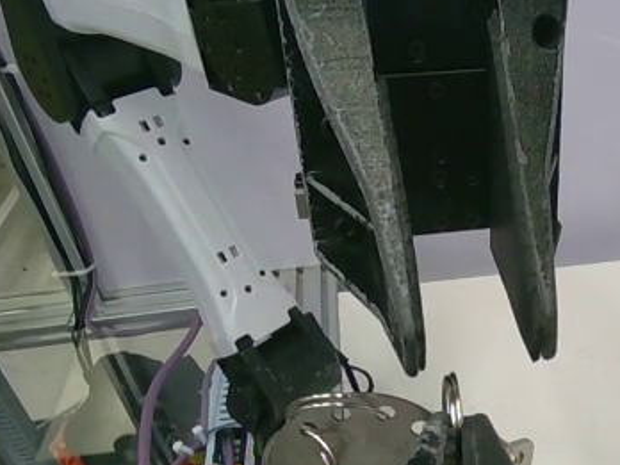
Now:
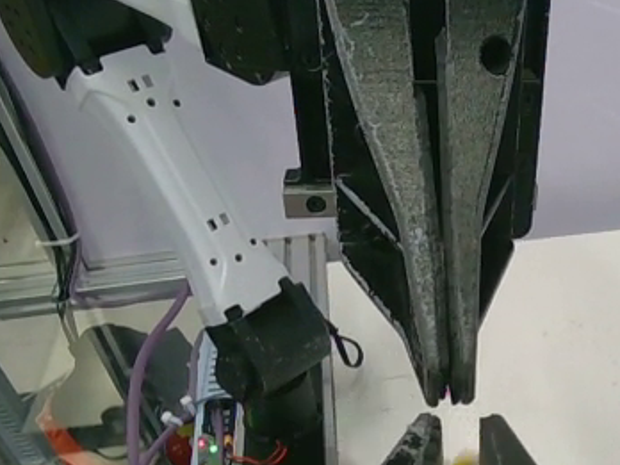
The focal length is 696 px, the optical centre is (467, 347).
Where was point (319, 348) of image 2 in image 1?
[329, 376]
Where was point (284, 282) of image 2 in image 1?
[293, 312]
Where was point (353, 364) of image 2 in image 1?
[363, 392]
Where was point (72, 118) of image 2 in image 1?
[87, 157]
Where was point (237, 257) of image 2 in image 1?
[247, 288]
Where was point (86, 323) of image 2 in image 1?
[100, 352]
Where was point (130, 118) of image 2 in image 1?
[142, 157]
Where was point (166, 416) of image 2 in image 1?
[177, 445]
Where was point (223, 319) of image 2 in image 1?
[234, 350]
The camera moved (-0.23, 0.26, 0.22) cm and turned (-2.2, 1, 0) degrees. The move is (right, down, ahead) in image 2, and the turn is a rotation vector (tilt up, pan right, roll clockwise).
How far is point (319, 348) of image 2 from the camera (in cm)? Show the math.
Match in image 1: (329, 376)
Lens distortion: small
Corrected for the turn = (329, 376) rotated by (2.2, -1, 0) degrees = (316, 349)
Shift in x = 316 − 319 = -3 px, too small to triangulate
Estimated depth ≈ 55.0 cm
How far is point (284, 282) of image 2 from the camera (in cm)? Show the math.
Match in image 1: (293, 312)
Lens distortion: small
Corrected for the turn = (293, 312) rotated by (2.2, -1, 0) degrees = (280, 285)
Shift in x = 280 − 284 = -4 px, too small to triangulate
Estimated depth ≈ 53.2 cm
